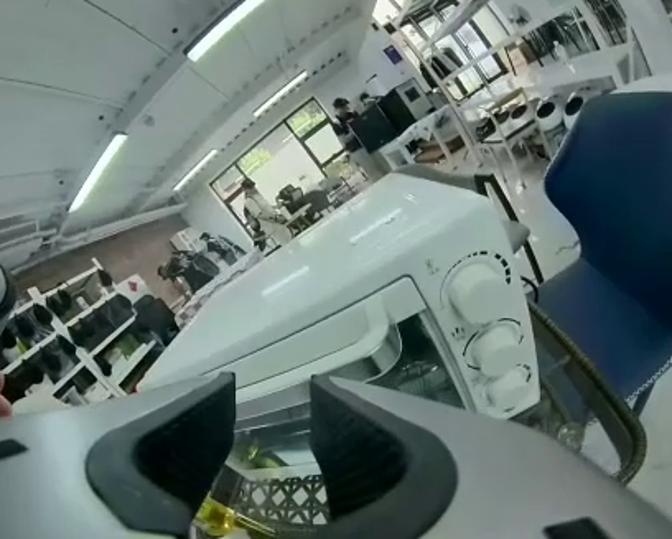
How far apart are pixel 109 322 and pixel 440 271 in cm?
342.1

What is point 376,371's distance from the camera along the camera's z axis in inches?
6.18

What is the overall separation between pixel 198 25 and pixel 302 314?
9.802ft

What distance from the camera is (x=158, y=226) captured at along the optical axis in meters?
4.138

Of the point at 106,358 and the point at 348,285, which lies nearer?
the point at 348,285

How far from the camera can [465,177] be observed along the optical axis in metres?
1.027

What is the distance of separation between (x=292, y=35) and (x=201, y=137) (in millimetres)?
2230

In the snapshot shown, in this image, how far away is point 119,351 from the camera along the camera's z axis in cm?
216.5

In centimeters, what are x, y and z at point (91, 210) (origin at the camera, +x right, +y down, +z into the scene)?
(-379.8, -91.8, 262.6)

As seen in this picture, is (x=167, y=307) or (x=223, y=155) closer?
(x=167, y=307)

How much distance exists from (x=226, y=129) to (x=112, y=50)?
9.091 feet

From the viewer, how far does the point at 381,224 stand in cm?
22.0

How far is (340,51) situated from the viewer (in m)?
3.935

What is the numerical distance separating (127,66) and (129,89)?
0.321 meters

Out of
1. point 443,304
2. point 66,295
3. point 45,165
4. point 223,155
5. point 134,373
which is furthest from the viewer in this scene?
point 223,155

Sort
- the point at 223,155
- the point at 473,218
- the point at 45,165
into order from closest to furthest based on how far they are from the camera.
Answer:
the point at 473,218, the point at 45,165, the point at 223,155

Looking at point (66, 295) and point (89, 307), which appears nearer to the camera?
point (66, 295)

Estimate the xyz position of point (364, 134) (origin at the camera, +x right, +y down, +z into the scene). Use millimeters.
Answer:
(399, -1581, 2766)

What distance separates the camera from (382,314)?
0.169 metres

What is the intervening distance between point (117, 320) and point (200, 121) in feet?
10.990

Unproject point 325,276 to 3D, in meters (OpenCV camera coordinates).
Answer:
(-0.008, 0.005, 0.204)

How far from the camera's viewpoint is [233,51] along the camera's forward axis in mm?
2288

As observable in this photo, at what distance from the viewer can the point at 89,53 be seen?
877mm
